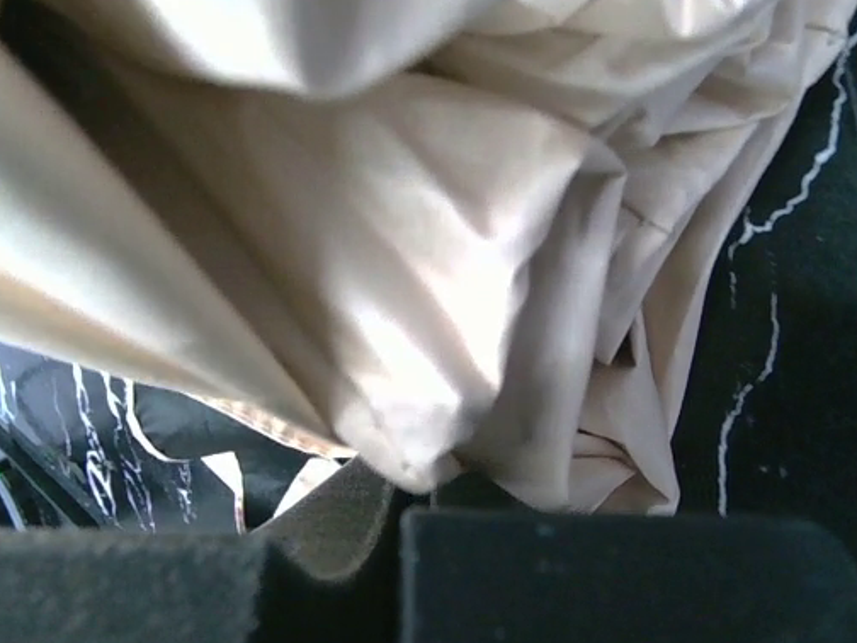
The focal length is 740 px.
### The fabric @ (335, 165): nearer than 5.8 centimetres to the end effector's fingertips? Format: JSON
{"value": false}

